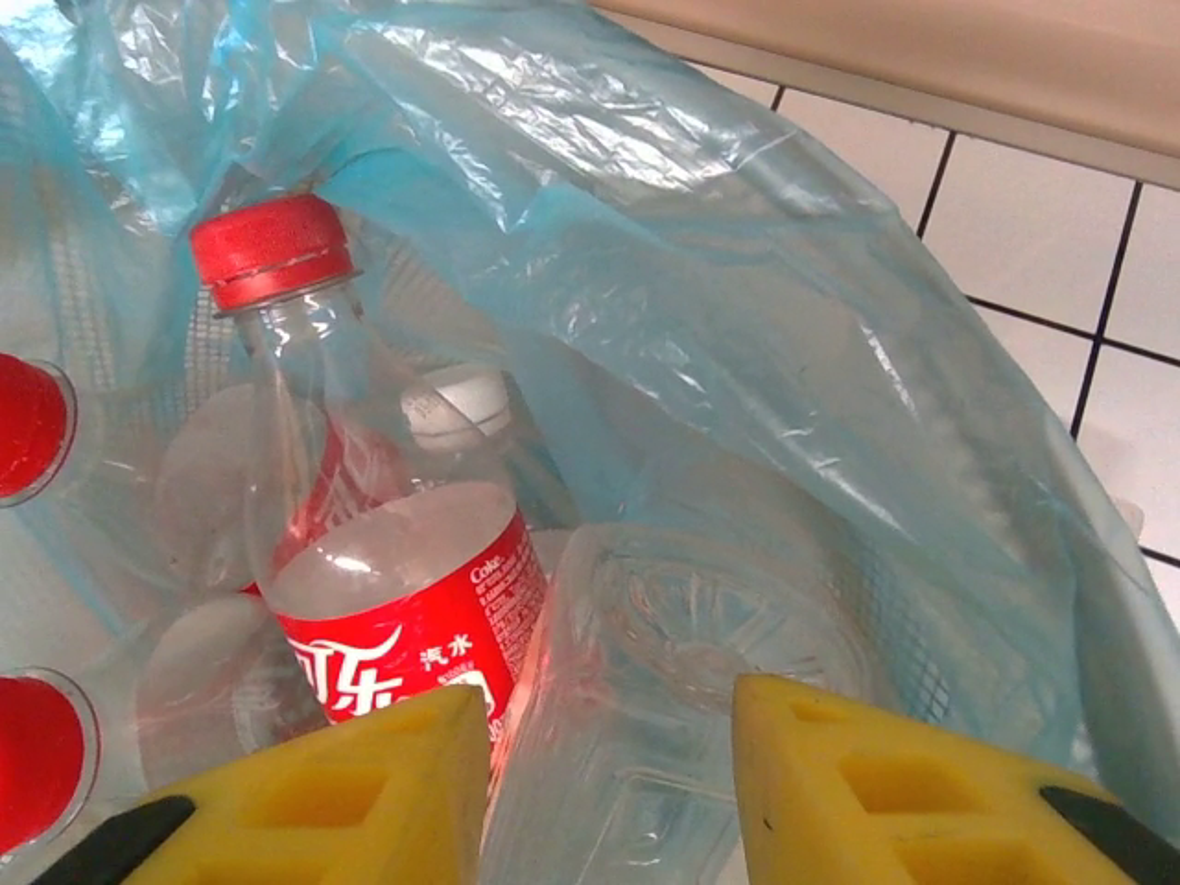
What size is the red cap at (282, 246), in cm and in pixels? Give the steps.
True size ≈ 2.9 cm
Edges: (199, 272), (344, 228)
Apparent size = sqrt((344 - 199)^2 + (272 - 228)^2) = 152 px
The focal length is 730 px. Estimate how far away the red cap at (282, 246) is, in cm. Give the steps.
Distance = focal length * true size / apparent size = 730 * 2.9 / 152 = 13.9 cm
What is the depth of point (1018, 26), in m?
0.381
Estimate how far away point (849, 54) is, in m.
0.427
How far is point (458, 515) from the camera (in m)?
0.160
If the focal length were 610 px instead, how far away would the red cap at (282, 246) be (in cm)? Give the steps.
Distance = focal length * true size / apparent size = 610 * 2.9 / 152 = 11.6 cm
